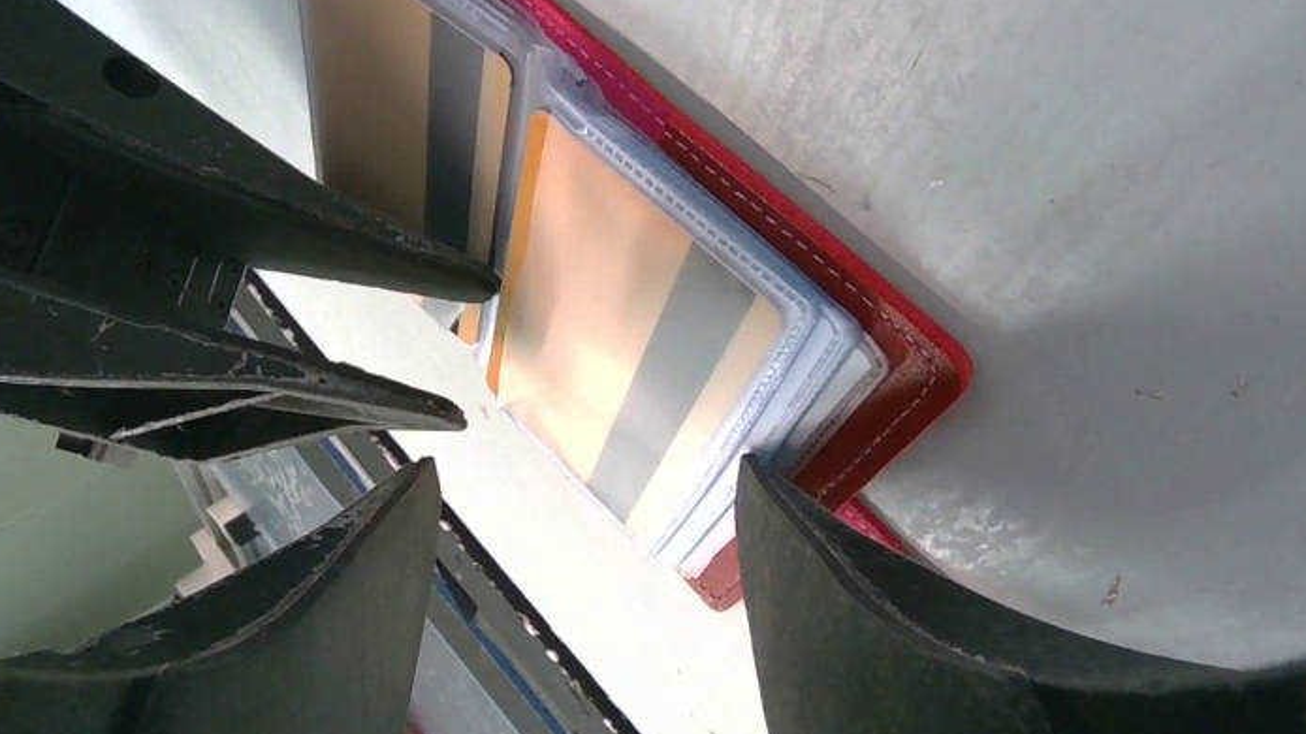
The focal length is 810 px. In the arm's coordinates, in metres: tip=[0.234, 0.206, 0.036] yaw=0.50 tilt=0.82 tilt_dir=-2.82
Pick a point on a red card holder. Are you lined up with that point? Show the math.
Red card holder: pixel (917, 394)
Where the gripper would land if it went straight down: (652, 428)
Offset right in the image ≈ 0.043 m
Offset up in the image ≈ 0.036 m
Image right, in the arm's axes = (cos(yaw), sin(yaw)) = (cos(0.50), sin(0.50)) = (0.878, 0.479)
Image up, in the arm's axes = (-sin(yaw), cos(yaw)) = (-0.479, 0.878)
Move = offset right * image right + offset up * image up = 0.043 * (0.878, 0.479) + 0.036 * (-0.479, 0.878) = (0.021, 0.052) m
New position = tip + move = (0.234, 0.206) + (0.021, 0.052) = (0.255, 0.258) m
Distance to move = sqrt(0.021^2 + 0.052^2) = 0.056 m
Lined up (within 0.02 m)? 0.056 >= 0.02, so no
